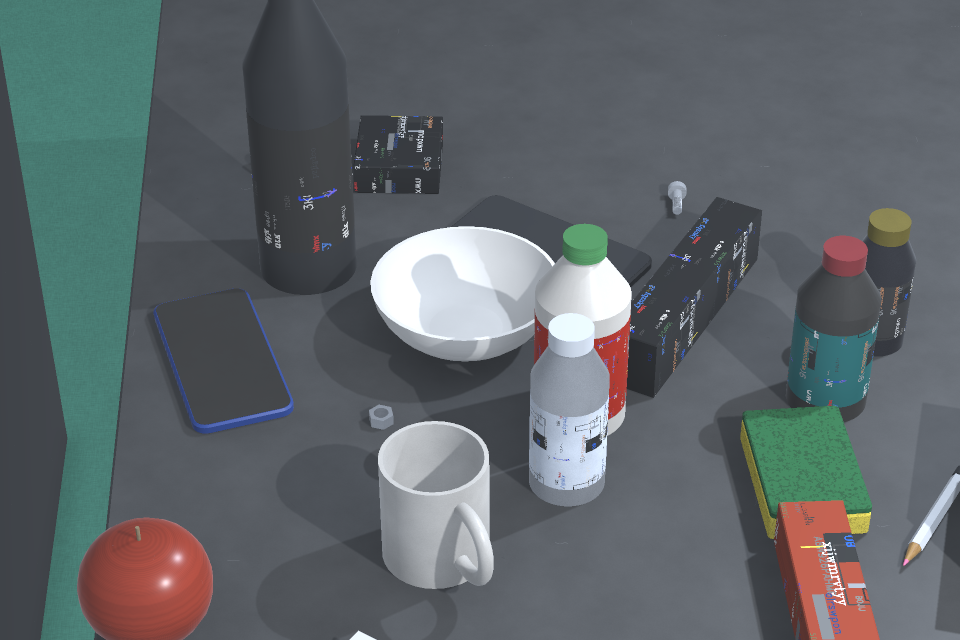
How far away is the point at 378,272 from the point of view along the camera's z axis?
4.978 feet

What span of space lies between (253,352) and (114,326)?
1.425m

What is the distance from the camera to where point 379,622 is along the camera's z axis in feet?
4.255

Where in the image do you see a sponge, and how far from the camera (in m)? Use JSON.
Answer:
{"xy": [803, 462], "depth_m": 1.377}

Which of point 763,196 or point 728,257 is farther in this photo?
point 763,196

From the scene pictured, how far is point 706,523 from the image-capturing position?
1368mm

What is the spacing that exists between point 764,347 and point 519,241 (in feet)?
0.662

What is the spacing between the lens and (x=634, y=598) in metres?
1.313

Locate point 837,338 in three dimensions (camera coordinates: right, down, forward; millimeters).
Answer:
(247, 13, 1400)

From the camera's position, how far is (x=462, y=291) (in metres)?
1.561

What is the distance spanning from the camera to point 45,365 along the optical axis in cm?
253.9

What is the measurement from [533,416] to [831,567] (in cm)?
21.9

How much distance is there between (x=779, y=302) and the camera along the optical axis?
155.9cm

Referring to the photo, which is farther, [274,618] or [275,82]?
[275,82]

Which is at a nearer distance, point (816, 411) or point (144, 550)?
point (144, 550)

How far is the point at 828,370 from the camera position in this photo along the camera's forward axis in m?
1.418

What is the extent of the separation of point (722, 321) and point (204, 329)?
15.41 inches

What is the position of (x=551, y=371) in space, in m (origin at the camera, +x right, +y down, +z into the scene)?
(0.047, 0.034, 1.324)
